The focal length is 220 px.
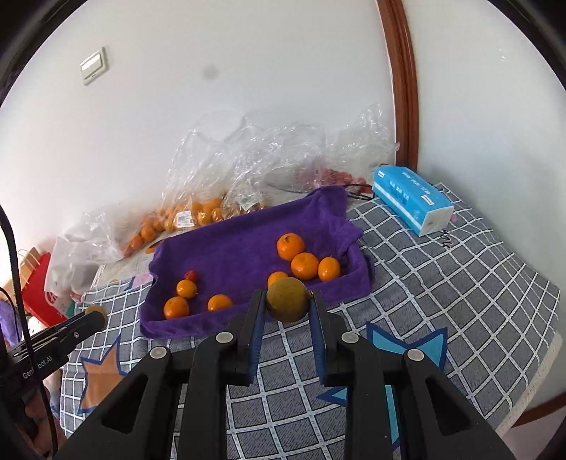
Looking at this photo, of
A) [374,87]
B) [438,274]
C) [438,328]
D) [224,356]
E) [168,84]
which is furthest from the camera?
[374,87]

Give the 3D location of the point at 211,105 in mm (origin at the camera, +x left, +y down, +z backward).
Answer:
(179, -318, -421)

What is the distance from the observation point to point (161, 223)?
1.598ft

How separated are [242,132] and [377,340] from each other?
1.614ft

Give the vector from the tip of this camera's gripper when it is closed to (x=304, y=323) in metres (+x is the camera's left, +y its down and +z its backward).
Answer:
(-0.021, 0.069, -0.134)

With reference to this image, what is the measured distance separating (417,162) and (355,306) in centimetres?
54.1

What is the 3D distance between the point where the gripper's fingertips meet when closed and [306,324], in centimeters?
15.0

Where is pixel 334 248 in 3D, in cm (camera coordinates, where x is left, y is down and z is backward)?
(-7.4, 1.3, -33.4)

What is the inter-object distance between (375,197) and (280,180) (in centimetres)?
20.3

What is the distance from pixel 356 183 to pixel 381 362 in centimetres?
44.7

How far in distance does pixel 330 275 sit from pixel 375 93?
529 mm

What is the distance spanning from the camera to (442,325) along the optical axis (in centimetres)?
20.1

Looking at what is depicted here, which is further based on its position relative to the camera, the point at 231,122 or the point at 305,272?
the point at 231,122

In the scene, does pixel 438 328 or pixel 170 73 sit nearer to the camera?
pixel 438 328

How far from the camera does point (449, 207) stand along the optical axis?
0.978 feet

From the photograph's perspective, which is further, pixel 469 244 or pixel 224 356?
pixel 469 244

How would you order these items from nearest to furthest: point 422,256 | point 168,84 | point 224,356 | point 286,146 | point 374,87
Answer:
1. point 224,356
2. point 422,256
3. point 286,146
4. point 168,84
5. point 374,87

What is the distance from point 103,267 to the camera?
435mm

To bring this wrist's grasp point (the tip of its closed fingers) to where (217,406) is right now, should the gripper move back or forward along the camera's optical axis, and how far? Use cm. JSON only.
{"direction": "back", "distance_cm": 8.4}

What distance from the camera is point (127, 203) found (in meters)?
0.498

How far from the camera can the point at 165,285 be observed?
0.327 meters

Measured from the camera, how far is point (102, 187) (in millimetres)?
447

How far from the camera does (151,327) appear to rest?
250 mm

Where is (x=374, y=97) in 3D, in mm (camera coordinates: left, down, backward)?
(-243, -400, -478)

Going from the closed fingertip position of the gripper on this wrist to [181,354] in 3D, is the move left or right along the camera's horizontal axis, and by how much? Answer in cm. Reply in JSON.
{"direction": "left", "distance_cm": 4.2}

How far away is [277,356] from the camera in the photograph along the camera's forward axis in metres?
0.235

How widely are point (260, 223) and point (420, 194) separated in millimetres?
300
